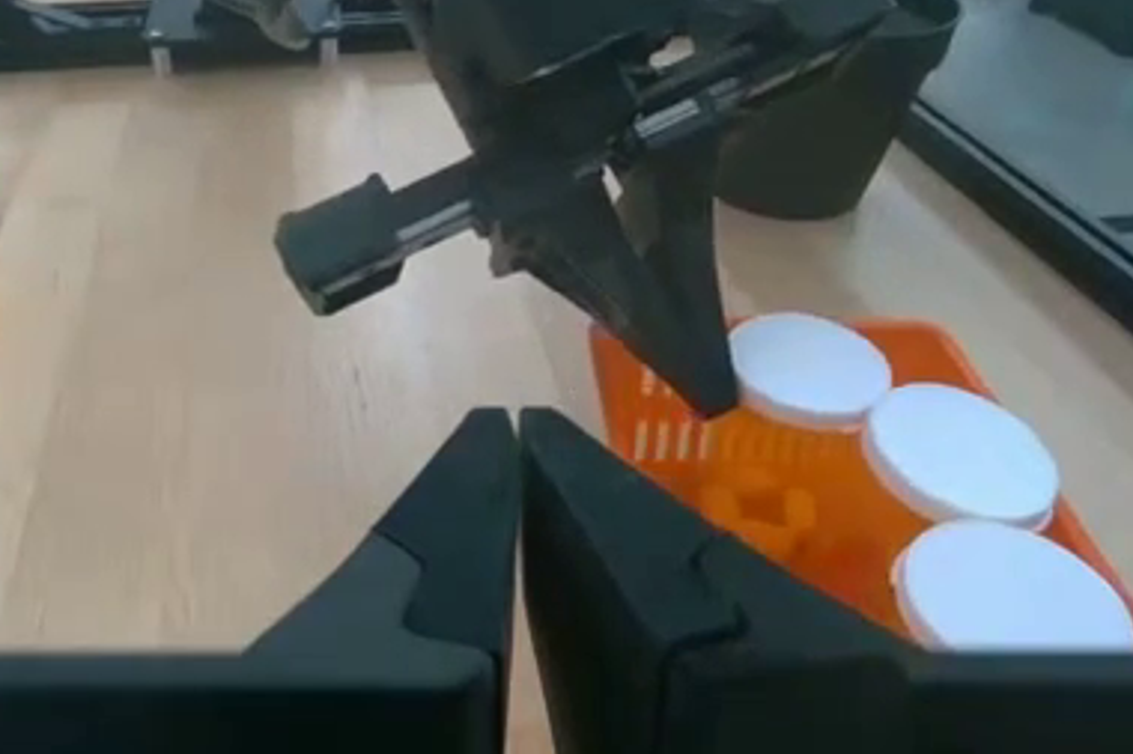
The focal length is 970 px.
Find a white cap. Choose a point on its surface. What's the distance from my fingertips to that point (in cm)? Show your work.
Where the fingertips would meet: at (525, 466), depth ≈ 10.9 cm
White cap: at (1000, 591), depth ≈ 21.1 cm
Ahead = object depth - fingertip depth = 21.1 - 10.9 = 10.2 cm
Right of the fingertips ≈ 11.4 cm
Down from the fingertips ≈ 4.5 cm
Straight-line distance = √(ahead² + right² + down²) = √(10.2² + 11.4² + 4.5²) = 15.9 cm
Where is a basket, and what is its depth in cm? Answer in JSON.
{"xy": [666, 442], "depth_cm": 31.0}
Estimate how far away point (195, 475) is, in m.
0.33
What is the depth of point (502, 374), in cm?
37.1
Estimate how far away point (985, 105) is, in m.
2.63
